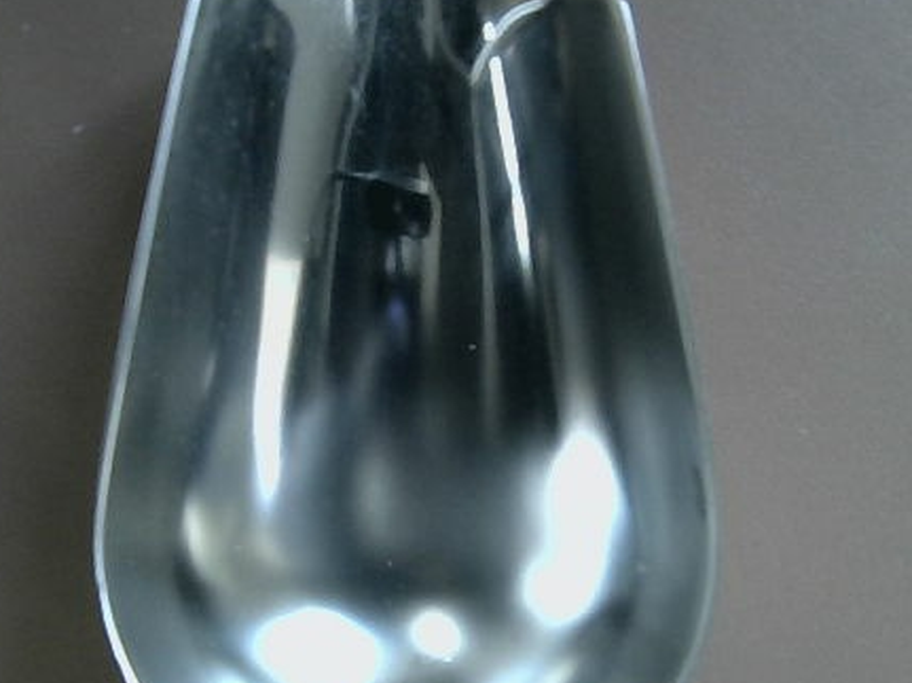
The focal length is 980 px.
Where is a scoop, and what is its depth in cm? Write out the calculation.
Pixel: (403, 451)
Edge pixels: (106, 436), (701, 436)
Size in the image = 701 - 106 = 595 px
Actual size: about 9.7 cm
Distance from the camera = focal length * actual size / size in the image = 980 * 9.7 / 595 = 16.0 cm
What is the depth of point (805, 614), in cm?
20.0
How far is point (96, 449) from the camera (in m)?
0.19
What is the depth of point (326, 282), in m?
0.16
